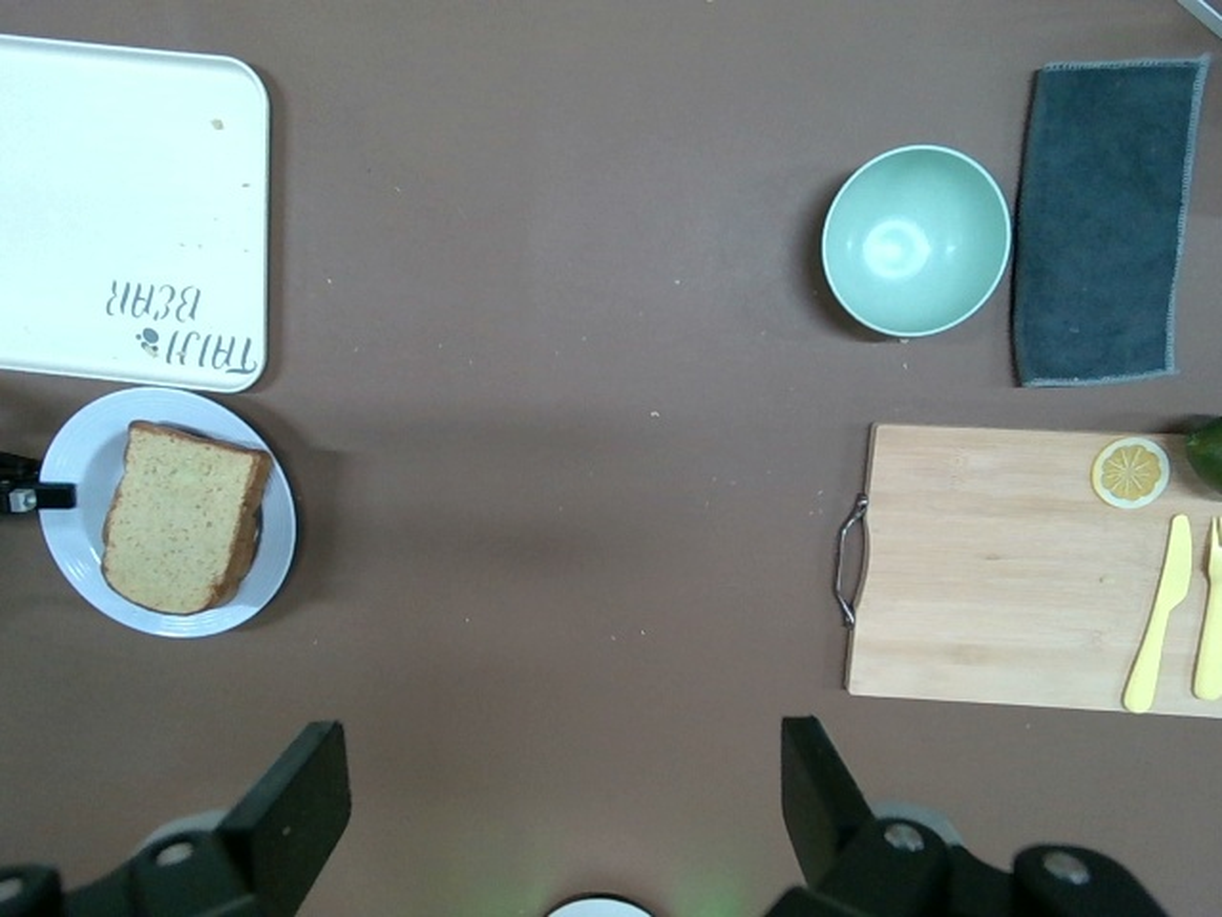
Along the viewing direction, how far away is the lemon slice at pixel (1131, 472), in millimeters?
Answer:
582 mm.
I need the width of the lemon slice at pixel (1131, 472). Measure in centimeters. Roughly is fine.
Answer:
6 cm.
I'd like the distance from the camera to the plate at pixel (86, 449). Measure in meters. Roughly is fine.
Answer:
0.64 m.
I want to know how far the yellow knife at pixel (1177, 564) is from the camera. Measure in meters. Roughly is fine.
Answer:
0.59 m.
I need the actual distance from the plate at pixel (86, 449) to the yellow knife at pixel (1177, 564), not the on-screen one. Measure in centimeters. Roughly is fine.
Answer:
92 cm.
